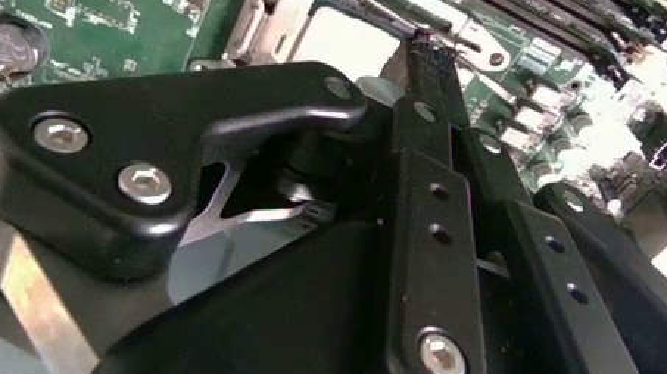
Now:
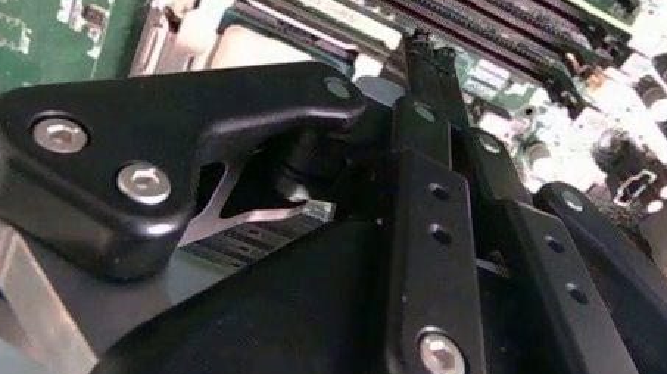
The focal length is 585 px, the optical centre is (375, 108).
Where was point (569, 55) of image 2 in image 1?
[614, 33]
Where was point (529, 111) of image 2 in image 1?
[575, 85]
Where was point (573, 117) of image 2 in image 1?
[618, 88]
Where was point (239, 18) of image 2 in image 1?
[327, 1]
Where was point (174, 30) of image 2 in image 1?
[269, 11]
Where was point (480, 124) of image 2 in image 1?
[533, 96]
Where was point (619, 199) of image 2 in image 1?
[654, 163]
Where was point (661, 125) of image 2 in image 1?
out of view
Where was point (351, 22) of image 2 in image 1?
[423, 5]
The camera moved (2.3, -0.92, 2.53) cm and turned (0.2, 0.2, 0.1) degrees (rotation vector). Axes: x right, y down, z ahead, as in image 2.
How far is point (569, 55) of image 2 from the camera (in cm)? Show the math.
Match in image 1: (614, 33)
Lens distortion: small
Corrected for the turn = (614, 33) rotated by (-0.2, -0.2, -0.1) degrees = (611, 35)
Disparity in x = 611 - 569 = 42 px
Pixels from centre = 611 - 375 = 236 px
Depth = (focal length · move right - pixels from centre · move ahead) / disparity = (585 · 2.3 - 236 · 2.53) / 42 = (1345.5 - 597.08) / 42 = 748.42 / 42 = 17.8 cm
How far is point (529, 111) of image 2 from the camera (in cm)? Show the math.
Match in image 1: (575, 85)
Lens distortion: small
Corrected for the turn = (575, 85) rotated by (-0.2, -0.2, -0.1) degrees = (573, 87)
Disparity in x = 573 - 529 = 44 px
Pixels from centre = 573 - 375 = 198 px
Depth = (focal length · move right - pixels from centre · move ahead) / disparity = (585 · 2.3 - 198 · 2.53) / 44 = (1345.5 - 500.94) / 44 = 844.56 / 44 = 19.2 cm
